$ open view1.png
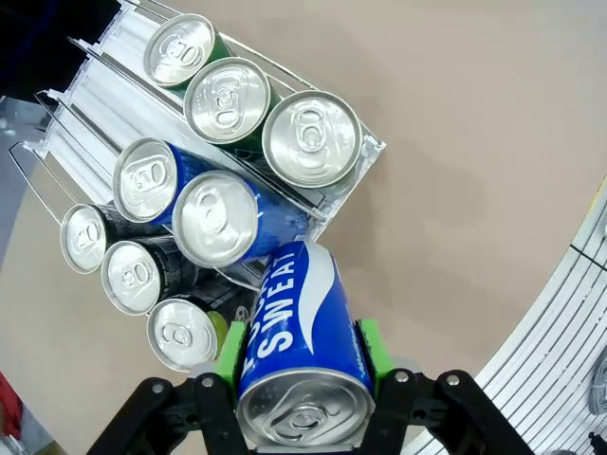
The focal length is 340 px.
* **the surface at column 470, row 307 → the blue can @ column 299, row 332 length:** 9.8 inches
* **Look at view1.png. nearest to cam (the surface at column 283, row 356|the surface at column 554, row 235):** the surface at column 283, row 356
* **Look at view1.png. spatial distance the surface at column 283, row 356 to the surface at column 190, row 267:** 6.4 inches
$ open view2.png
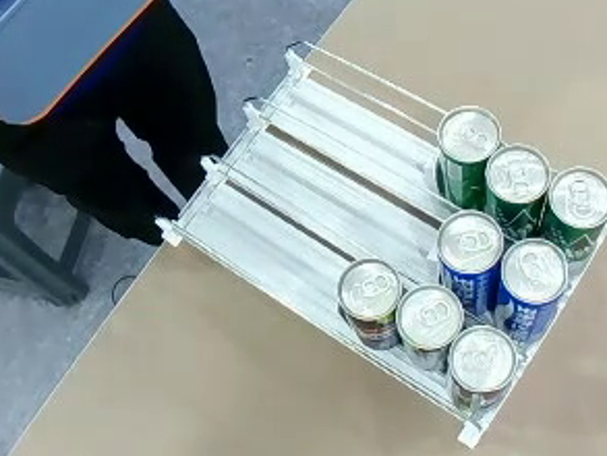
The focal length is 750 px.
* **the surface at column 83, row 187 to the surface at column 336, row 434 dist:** 22.9 inches
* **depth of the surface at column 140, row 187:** 46.1 inches
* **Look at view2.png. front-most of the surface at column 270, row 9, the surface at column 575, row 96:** the surface at column 575, row 96
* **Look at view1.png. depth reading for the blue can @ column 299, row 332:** 4.6 inches
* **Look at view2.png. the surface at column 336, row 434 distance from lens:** 26.3 inches
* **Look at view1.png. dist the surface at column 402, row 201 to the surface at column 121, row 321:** 13.4 inches
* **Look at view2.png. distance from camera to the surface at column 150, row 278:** 29.9 inches
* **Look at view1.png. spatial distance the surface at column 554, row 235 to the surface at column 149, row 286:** 14.5 inches
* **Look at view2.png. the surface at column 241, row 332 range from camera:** 28.4 inches
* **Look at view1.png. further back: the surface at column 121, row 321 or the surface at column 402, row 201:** the surface at column 121, row 321
